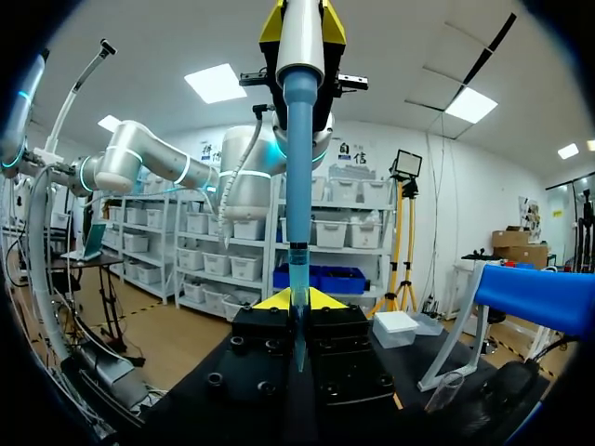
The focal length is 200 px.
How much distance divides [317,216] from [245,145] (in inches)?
74.35

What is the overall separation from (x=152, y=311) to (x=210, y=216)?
139.0 cm

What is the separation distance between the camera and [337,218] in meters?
2.16

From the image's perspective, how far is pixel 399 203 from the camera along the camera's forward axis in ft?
5.29

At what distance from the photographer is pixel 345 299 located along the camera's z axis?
2012 millimetres

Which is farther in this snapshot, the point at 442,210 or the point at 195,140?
the point at 195,140

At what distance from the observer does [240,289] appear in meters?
2.08

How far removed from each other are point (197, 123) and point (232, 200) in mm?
3113

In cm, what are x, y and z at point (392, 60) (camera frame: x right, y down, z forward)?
(84.9, -145.5, 124.3)

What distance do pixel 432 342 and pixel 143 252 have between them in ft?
11.30

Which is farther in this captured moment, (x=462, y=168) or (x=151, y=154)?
(x=462, y=168)

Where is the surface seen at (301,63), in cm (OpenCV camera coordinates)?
(0.0, -7.0, 7.0)

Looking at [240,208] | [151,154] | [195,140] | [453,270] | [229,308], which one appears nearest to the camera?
[240,208]

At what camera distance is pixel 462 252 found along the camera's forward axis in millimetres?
2081

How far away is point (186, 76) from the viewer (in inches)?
57.33

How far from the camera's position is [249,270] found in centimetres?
186.0

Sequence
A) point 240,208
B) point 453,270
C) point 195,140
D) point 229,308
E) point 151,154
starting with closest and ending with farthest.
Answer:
point 240,208, point 151,154, point 229,308, point 453,270, point 195,140

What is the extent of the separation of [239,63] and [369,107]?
5.279 feet

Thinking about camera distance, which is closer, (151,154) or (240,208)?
(240,208)

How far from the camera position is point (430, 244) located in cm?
215.4

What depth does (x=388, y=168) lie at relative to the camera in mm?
2323

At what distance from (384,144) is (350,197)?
1.16m

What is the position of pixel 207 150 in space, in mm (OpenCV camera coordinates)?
(-1424, -1001, 2622)
